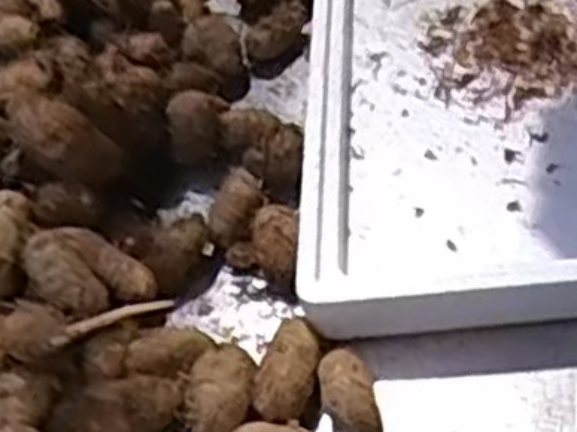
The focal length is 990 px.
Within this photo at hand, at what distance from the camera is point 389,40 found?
0.84 meters

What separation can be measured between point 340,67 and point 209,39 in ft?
0.37

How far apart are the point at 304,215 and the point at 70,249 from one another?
15.1 cm

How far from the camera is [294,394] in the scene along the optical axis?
61.8cm

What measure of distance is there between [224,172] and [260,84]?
0.11m

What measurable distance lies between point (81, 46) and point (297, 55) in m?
0.17

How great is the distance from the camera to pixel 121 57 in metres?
0.83

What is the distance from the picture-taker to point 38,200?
69.8cm

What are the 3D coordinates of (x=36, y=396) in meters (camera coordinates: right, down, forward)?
(-0.146, 0.108, 0.623)

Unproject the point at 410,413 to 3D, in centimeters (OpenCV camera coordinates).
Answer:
(7.7, 12.5, 62.0)

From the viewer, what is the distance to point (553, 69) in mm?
779

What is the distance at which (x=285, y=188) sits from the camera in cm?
76.2

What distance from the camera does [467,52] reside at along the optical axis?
0.81 metres

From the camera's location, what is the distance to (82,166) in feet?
2.32

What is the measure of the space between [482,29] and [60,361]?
0.42m

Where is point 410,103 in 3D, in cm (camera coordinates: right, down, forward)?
(9.7, -8.9, 78.6)

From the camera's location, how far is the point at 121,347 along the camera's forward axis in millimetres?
669
